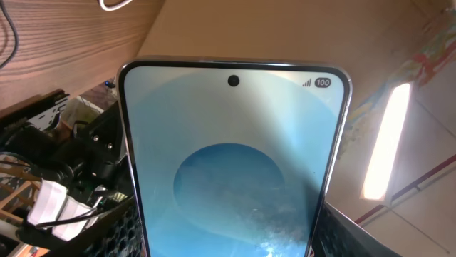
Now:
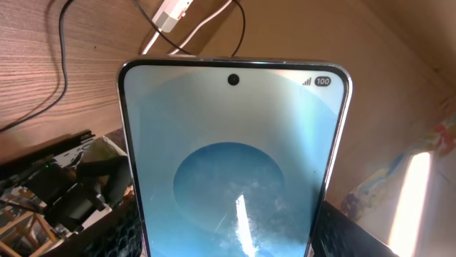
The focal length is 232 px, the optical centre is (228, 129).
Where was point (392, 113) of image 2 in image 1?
[375, 42]
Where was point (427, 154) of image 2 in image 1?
[408, 85]
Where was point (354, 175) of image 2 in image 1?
hidden
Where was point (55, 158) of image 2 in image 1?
[29, 121]
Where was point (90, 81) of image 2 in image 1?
[46, 31]
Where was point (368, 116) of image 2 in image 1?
[351, 48]
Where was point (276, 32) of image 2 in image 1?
out of view
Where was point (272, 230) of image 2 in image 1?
moved
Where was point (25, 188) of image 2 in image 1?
[5, 154]
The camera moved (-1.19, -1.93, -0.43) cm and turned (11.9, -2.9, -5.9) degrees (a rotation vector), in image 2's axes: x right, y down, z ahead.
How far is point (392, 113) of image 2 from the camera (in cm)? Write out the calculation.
Same point in image 1: (375, 42)
Lens distortion: small
Corrected for the turn = (375, 42) rotated by (-11.9, 2.9, 5.9) degrees = (390, 107)
Disparity in y = 107 - 113 = -6 px, too small to triangulate
Depth ≈ 77.8 cm
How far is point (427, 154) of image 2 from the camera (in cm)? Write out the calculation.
Same point in image 1: (408, 85)
Lens distortion: small
Corrected for the turn = (408, 85) rotated by (-11.9, 2.9, 5.9) degrees = (427, 153)
Disparity in y = 153 - 154 = -1 px, too small to triangulate
Depth ≈ 204.8 cm
